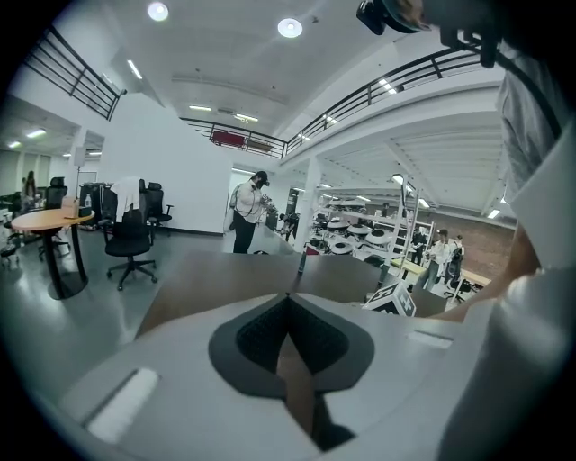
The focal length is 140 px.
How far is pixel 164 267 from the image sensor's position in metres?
1.484

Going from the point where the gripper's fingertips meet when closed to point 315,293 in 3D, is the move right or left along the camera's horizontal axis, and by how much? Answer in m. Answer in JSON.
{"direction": "right", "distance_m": 0.100}

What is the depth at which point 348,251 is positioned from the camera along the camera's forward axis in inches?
88.27

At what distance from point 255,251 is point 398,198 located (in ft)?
9.531

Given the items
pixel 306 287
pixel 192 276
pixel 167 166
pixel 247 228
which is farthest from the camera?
pixel 167 166

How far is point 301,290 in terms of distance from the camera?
490 millimetres

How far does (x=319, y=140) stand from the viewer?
2.644 metres

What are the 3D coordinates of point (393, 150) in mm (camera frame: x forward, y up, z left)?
(1851, 1370, -1889)

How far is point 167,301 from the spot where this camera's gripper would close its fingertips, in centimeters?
39.6

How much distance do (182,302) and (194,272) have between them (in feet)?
0.557

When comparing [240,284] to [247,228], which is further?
[247,228]

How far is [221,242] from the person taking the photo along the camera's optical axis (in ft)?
9.858

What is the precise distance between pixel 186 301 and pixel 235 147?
5.727m

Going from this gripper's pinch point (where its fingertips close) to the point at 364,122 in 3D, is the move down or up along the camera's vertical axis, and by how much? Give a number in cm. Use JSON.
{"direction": "up", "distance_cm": 170.7}

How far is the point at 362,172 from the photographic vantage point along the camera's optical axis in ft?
12.589

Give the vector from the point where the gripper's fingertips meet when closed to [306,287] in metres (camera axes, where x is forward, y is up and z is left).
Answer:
(0.402, -0.184, -0.070)

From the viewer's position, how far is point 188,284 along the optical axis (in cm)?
37.2

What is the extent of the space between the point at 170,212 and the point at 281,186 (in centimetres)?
466.7

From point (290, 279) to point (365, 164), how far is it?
3.870m

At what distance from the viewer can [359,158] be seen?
9.650ft

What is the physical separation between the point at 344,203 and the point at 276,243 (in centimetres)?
226.2

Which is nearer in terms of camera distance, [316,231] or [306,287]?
[306,287]

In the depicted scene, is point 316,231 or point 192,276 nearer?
point 192,276

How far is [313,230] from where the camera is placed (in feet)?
10.154

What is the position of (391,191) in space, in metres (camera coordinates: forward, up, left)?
(1.574, 0.509, -1.449)

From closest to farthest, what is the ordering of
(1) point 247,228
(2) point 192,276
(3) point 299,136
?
(2) point 192,276, (1) point 247,228, (3) point 299,136

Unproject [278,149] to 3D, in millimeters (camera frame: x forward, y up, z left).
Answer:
(5132, 3212, 340)
